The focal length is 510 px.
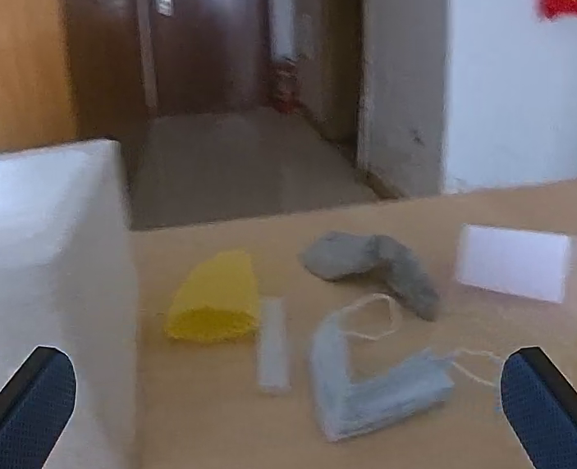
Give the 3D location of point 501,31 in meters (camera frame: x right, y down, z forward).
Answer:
(0.720, -0.672, 1.493)

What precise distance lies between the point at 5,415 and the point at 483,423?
292 mm

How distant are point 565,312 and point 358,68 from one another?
267.2 cm

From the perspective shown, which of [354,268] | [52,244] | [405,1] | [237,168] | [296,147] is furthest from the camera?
[296,147]

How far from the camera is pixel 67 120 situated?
1.488 meters

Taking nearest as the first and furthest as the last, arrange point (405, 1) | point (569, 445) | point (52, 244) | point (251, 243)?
point (569, 445)
point (52, 244)
point (251, 243)
point (405, 1)

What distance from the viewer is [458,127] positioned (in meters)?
1.626

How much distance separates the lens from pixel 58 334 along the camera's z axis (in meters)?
0.207

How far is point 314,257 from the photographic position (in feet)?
1.556

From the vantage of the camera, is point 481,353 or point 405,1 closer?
point 481,353

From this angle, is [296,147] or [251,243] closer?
[251,243]

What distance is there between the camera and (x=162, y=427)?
304 mm

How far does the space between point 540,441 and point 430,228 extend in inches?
18.20

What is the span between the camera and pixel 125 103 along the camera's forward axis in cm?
256.3

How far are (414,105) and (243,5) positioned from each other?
230.8 cm

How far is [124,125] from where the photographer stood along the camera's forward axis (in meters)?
2.434

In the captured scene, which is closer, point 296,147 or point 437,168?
point 437,168

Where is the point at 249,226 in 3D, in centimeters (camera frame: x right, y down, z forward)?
(-4.2, -0.8, 55.4)

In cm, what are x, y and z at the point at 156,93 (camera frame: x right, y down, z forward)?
(-103.4, -109.6, 375.2)

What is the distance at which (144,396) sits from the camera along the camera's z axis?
12.97 inches

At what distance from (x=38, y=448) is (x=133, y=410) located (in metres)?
0.226

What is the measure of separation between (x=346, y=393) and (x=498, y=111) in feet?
5.259

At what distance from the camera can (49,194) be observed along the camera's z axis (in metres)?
0.330
